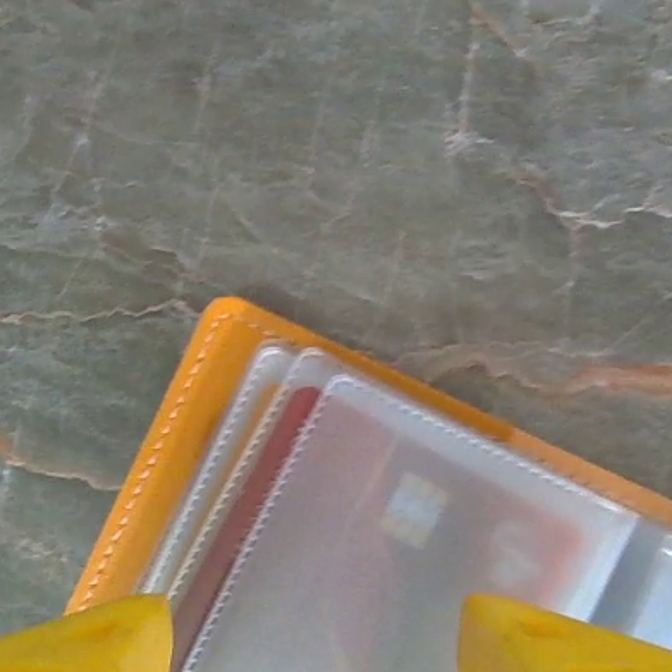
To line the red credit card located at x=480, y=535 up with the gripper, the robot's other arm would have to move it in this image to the left.
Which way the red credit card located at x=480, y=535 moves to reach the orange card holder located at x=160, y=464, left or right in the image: left.
